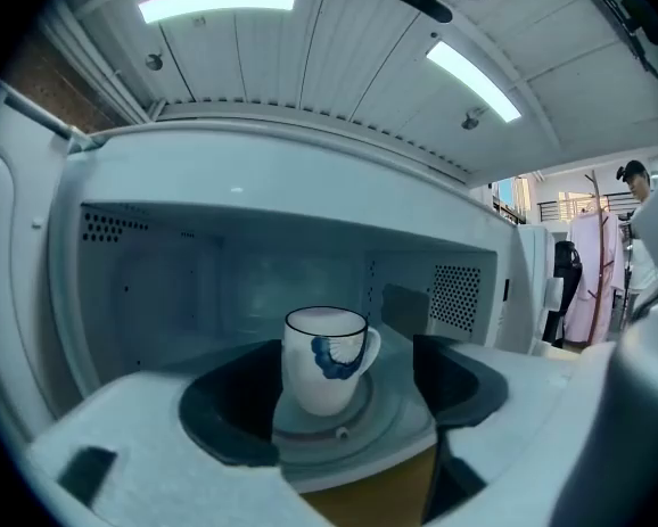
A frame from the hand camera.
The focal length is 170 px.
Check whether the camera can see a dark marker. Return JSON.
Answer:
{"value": false}
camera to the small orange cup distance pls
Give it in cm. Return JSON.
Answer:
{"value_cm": null}
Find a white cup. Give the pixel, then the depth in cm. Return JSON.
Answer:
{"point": [323, 355], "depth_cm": 12}
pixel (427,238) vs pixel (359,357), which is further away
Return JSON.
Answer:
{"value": "pixel (359,357)"}
